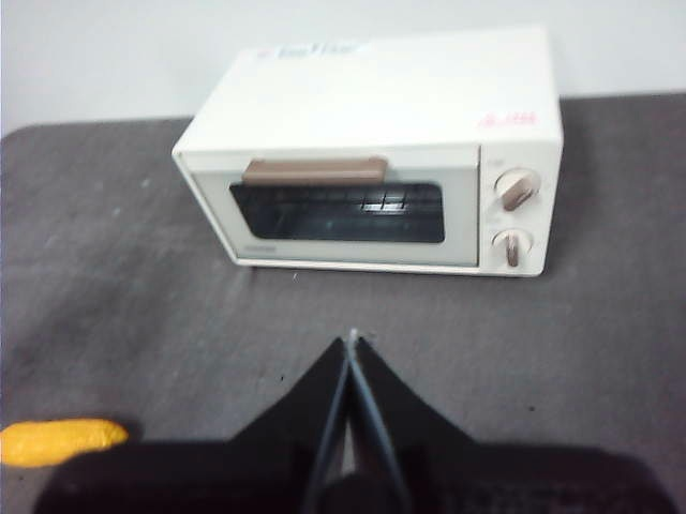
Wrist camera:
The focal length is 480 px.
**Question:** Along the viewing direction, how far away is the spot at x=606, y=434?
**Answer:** I'd estimate 41.7 centimeters.

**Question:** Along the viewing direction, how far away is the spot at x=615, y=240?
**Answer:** I'd estimate 55.0 centimeters.

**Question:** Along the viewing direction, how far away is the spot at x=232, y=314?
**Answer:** I'd estimate 57.6 centimeters.

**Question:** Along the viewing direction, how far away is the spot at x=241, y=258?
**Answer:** I'd estimate 59.0 centimeters.

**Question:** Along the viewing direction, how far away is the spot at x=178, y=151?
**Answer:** I'd estimate 47.0 centimeters.

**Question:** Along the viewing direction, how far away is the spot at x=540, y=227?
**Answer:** I'd estimate 45.2 centimeters.

